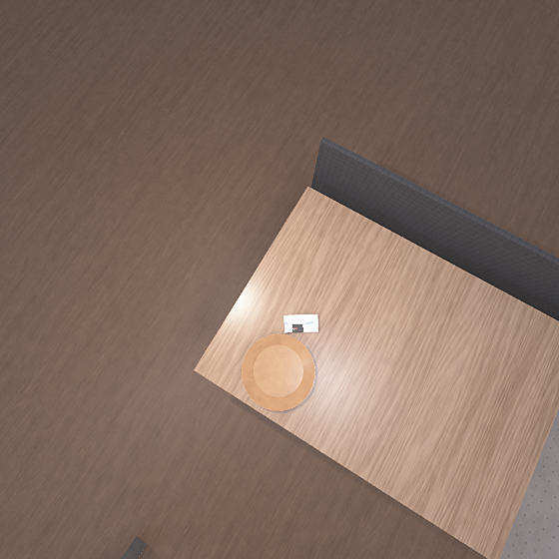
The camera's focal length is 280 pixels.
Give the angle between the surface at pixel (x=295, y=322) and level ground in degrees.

0

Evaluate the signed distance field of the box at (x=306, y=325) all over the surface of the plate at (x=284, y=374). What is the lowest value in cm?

1.3

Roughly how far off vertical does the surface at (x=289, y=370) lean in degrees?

90

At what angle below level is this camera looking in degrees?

80

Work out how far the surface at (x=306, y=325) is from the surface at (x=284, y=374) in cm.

17.1

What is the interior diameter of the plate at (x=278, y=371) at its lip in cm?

22.9

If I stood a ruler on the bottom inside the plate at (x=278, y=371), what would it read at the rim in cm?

2.2

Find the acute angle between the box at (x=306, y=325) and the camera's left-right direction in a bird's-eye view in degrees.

2

